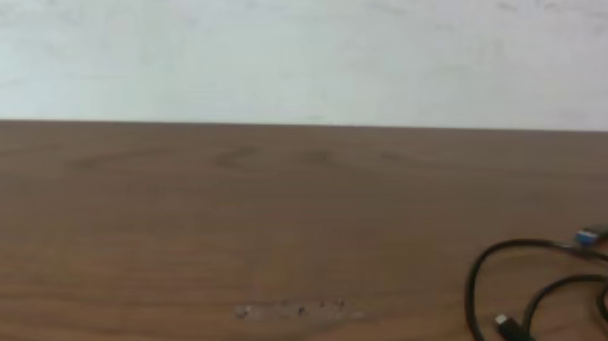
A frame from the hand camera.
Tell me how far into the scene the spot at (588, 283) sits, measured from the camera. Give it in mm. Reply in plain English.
From the lens, the spot at (588, 283) is about 417 mm away.
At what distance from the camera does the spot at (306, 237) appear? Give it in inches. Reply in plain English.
The distance between the lens and the spot at (306, 237) is 17.1 in.
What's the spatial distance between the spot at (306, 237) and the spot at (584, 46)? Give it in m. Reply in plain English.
The estimated distance from the spot at (584, 46) to the spot at (306, 237) is 0.385 m.
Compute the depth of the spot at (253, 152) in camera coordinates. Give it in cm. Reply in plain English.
In this image, the depth of the spot at (253, 152) is roughly 55.7 cm.
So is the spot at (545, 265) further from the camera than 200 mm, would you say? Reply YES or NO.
YES
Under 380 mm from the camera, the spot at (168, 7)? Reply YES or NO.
NO
